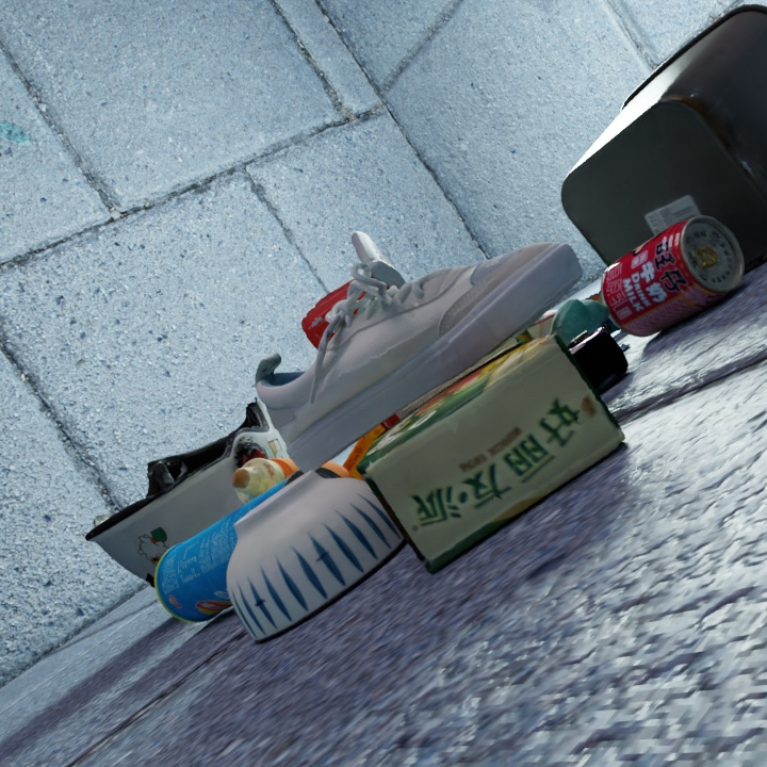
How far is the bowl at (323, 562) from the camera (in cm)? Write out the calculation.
Edges: (230, 597), (377, 497)
True span across the line of sight ≈ 10.8 cm
Apparent span = √((377 − 230)² + (597 − 497)²) = 178 px
Focal length ≈ 980 px
Depth = focal length × true span ÷ apparent span = 980 × 10.8 ÷ 178 = 59.5 cm
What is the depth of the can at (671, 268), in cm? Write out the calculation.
Edges: (608, 309), (737, 241)
True span across the line of sight ≈ 11.1 cm
Apparent span = √((737 − 608)² + (309 − 241)²) = 146 px
Depth = focal length × true span ÷ apparent span = 980 × 11.1 ÷ 146 = 74.5 cm
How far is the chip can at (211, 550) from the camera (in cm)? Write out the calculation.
Edges: (157, 565), (301, 477)
True span across the line of sight ≈ 13.4 cm
Apparent span = √((301 − 157)² + (565 − 477)²) = 169 px
Depth = focal length × true span ÷ apparent span = 980 × 13.4 ÷ 169 = 77.7 cm
